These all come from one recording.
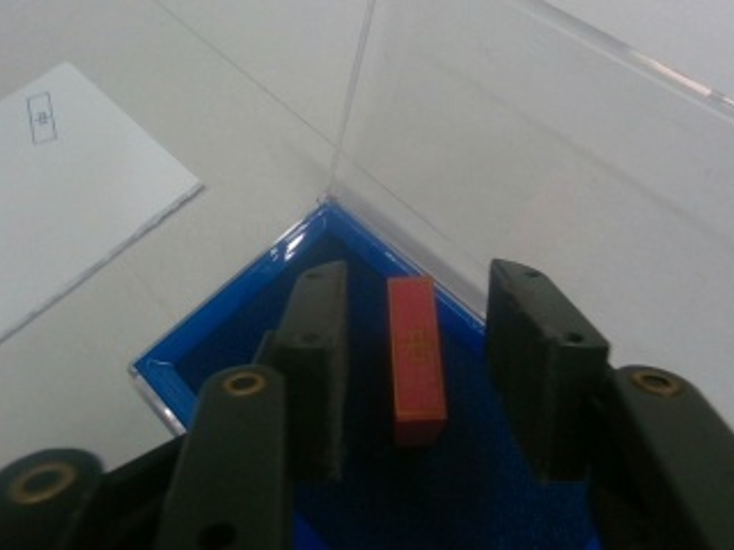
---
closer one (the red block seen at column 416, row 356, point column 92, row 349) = The red block seen at column 416, row 356.
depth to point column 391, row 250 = 16cm.
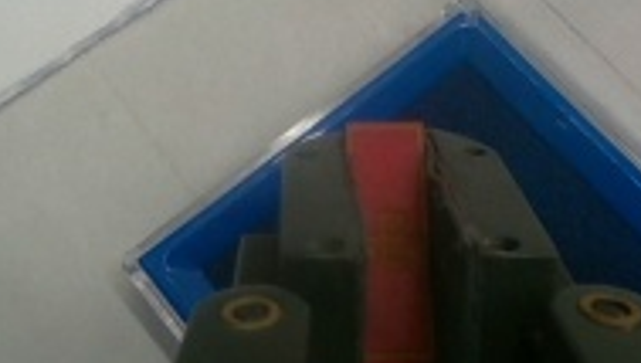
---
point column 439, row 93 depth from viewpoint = 14cm.
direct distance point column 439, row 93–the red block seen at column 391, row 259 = 5cm.
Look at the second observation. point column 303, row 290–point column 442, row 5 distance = 11cm.
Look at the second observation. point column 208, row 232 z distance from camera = 13cm.
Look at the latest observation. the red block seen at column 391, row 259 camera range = 10cm.
